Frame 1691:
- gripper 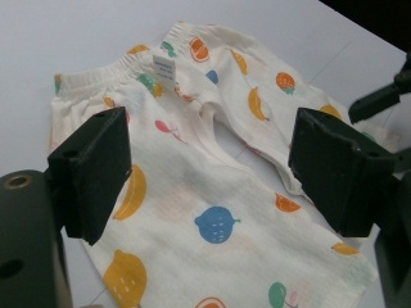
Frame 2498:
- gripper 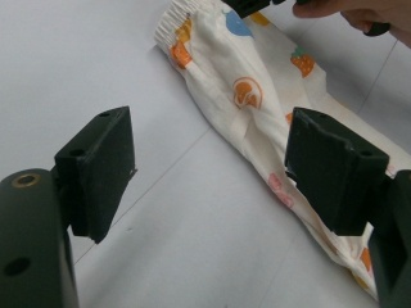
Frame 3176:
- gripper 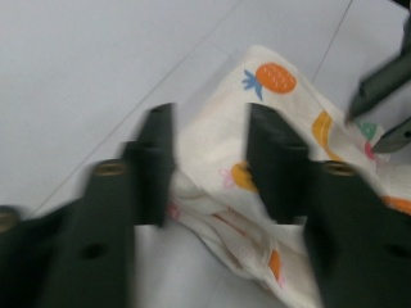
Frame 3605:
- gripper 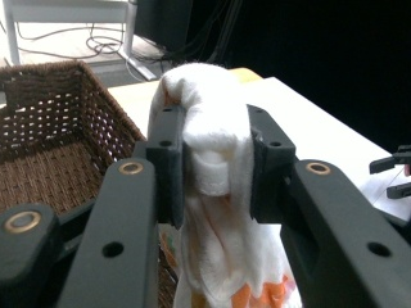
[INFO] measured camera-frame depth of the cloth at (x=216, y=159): 9.1 cm
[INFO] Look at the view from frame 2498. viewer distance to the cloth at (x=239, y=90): 19.9 cm
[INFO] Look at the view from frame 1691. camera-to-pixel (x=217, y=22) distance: 35.1 cm
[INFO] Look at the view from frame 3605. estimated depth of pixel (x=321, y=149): 59.6 cm
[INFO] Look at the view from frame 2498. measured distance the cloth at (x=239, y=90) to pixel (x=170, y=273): 12.8 cm
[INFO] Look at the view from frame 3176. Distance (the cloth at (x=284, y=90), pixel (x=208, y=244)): 9.9 cm
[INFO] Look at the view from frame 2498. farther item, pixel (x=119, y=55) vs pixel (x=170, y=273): pixel (x=119, y=55)
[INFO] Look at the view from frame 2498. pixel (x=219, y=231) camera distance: 17.2 cm
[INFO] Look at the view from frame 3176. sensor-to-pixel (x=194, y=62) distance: 20.5 cm
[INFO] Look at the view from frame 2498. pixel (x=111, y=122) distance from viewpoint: 9.4 cm
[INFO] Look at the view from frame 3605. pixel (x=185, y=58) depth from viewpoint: 207.3 cm
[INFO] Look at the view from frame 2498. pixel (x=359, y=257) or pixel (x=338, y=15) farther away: pixel (x=338, y=15)
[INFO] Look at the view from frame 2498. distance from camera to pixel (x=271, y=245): 18.0 cm
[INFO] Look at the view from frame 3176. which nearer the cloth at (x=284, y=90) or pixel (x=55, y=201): pixel (x=55, y=201)
